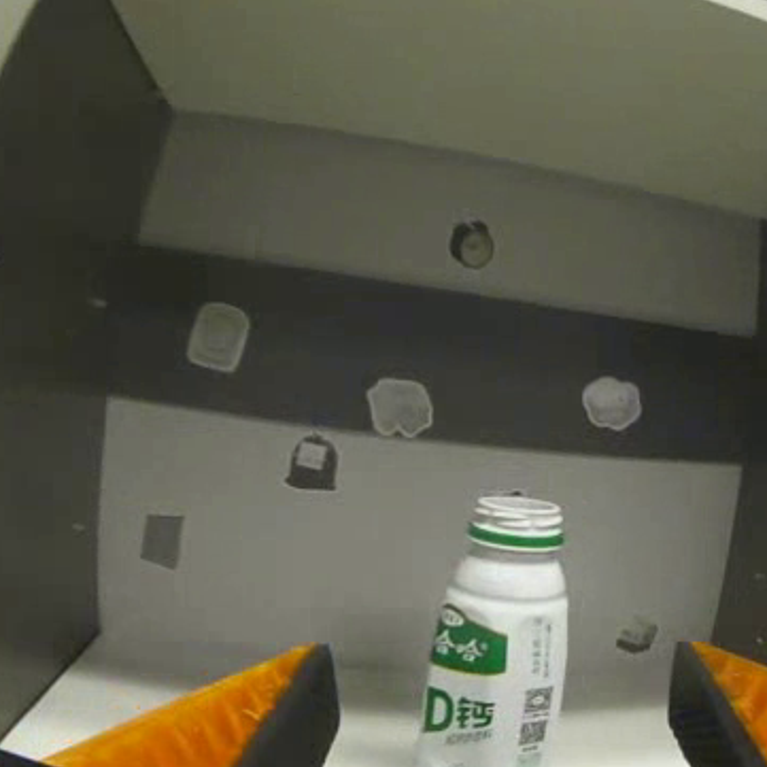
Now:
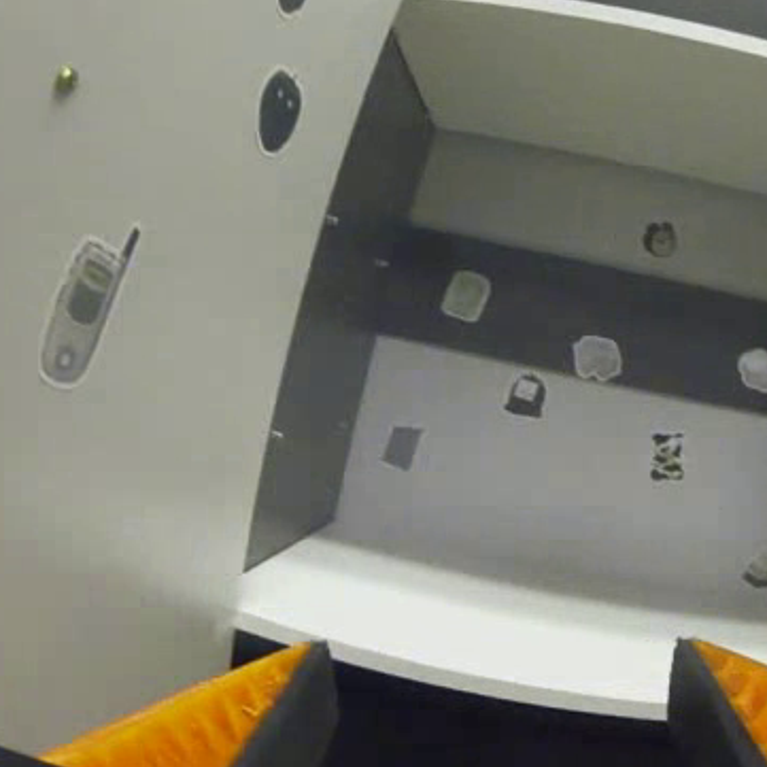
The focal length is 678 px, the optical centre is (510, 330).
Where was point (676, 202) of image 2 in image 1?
[490, 195]
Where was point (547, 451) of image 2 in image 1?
[347, 531]
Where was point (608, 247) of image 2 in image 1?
[407, 259]
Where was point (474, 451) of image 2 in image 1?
[254, 538]
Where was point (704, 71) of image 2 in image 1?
[549, 5]
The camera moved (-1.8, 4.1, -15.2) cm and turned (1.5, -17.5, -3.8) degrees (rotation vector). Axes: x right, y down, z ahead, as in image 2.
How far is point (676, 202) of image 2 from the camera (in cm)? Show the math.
Match in image 1: (490, 195)
Lens distortion: too large to triangulate
Depth: about 61.3 cm
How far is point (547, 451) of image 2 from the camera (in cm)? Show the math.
Match in image 1: (347, 531)
Lens distortion: too large to triangulate
Depth: about 59.6 cm
